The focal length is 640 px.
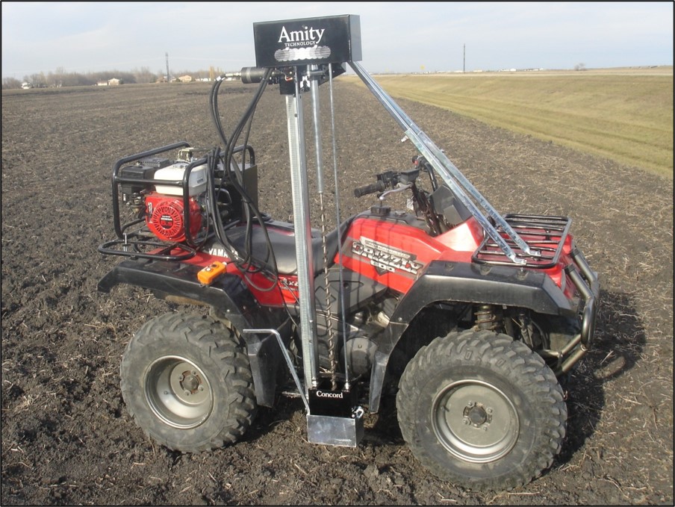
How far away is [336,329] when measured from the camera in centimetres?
364

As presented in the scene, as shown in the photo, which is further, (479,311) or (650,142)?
(650,142)

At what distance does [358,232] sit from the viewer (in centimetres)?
362

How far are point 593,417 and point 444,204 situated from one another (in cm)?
170

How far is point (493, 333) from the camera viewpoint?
3186 millimetres

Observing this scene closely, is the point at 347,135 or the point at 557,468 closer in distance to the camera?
the point at 557,468

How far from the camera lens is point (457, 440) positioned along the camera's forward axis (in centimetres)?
331

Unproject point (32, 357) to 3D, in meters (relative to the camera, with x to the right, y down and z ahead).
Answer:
(-2.35, 0.80, 4.91)

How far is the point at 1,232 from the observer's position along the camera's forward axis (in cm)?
825

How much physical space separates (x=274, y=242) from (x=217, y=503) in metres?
1.47

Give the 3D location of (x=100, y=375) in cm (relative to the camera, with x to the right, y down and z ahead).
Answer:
(-174, 90, 465)

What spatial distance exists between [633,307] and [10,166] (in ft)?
41.2

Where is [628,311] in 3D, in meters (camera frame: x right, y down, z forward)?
(2.52, 0.50, 5.50)

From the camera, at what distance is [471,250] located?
3.41 m

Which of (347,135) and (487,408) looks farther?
(347,135)

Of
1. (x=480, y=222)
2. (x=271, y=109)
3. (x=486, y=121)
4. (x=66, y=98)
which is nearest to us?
(x=480, y=222)

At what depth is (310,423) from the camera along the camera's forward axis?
11.1 ft

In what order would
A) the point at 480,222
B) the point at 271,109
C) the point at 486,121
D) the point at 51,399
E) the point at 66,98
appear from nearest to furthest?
the point at 480,222
the point at 51,399
the point at 486,121
the point at 271,109
the point at 66,98

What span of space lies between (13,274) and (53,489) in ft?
12.7

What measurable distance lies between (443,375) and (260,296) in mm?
1256

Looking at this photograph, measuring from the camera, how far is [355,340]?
3611 mm

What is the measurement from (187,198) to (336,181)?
98 cm

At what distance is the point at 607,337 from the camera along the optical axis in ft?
16.3
